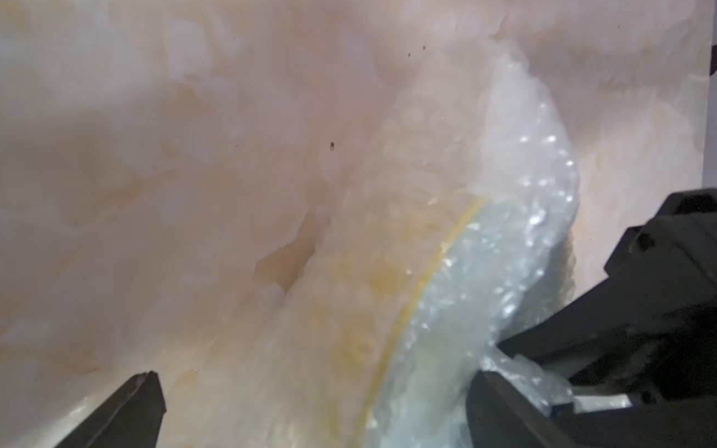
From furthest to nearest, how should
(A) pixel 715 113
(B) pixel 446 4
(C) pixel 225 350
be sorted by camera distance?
(A) pixel 715 113 → (B) pixel 446 4 → (C) pixel 225 350

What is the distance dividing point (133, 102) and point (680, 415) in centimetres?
15.9

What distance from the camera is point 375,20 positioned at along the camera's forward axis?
0.141 m

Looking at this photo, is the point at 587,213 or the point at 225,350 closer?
the point at 225,350

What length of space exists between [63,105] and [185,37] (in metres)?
0.037

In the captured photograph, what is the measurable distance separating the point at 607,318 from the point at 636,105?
0.933 feet

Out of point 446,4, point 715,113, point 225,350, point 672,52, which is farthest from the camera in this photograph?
point 715,113

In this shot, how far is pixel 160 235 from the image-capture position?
10.2 cm

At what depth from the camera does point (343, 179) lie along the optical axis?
0.471ft

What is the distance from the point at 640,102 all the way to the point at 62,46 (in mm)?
403

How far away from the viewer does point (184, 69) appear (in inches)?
3.87

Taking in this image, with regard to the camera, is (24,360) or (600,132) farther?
(600,132)

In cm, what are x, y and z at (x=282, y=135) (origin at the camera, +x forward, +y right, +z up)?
(12.3, -2.7, 2.9)

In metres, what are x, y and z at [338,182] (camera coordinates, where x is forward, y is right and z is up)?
(0.142, -0.009, 0.016)

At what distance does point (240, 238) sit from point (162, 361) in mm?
42

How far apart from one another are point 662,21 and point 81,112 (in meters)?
0.446

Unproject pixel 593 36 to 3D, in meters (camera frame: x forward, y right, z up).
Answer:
(0.265, 0.156, 0.120)

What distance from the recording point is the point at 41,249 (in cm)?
8.4

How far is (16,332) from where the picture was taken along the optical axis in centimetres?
8.4

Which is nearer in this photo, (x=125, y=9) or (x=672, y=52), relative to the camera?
(x=125, y=9)

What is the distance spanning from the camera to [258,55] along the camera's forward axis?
0.369 feet

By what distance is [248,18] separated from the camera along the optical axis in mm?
108

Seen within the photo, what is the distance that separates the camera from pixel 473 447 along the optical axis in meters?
0.104
